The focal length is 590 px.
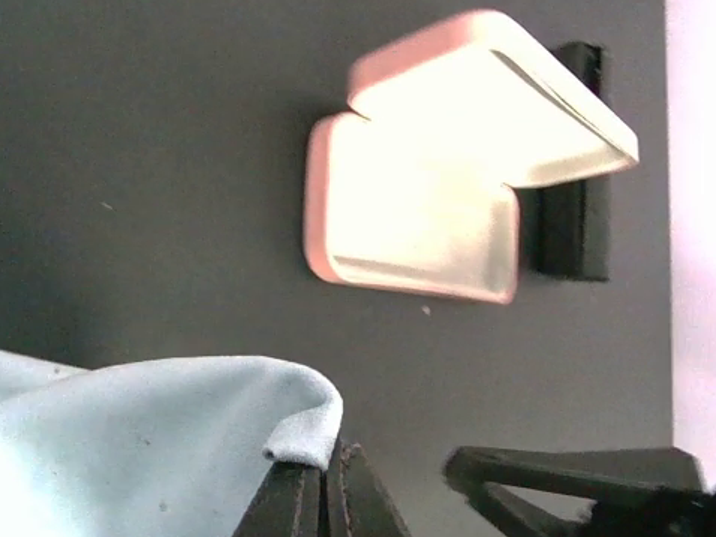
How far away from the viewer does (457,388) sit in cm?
32.8

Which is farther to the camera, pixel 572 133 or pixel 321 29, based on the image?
pixel 572 133

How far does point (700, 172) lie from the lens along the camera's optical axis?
73.2 cm

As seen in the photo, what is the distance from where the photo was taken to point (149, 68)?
185 mm

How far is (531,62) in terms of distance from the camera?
211 millimetres

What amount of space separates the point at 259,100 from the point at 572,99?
12.4 cm

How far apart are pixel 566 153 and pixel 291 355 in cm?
17.7

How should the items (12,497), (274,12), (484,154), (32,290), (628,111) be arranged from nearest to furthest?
(12,497) → (32,290) → (274,12) → (484,154) → (628,111)

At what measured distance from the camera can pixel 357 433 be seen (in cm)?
26.1

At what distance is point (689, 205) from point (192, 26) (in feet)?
2.327

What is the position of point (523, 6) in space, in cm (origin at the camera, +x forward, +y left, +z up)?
(40.1, -11.1, 17.6)

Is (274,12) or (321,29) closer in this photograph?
(274,12)

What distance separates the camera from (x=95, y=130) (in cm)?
17.1

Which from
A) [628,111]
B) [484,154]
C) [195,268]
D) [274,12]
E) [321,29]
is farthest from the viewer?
[628,111]

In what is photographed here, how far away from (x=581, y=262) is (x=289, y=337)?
0.240 meters

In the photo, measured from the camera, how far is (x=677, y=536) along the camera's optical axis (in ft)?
0.666

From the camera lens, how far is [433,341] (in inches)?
12.20

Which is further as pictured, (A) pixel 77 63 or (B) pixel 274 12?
(B) pixel 274 12

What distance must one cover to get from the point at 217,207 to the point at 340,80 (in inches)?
3.53

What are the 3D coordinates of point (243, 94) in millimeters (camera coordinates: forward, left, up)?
(215, 42, 64)

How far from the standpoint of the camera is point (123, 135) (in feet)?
0.583

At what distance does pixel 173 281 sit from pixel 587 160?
0.225 metres

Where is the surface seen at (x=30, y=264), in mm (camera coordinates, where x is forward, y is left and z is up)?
(156, 90, 1)
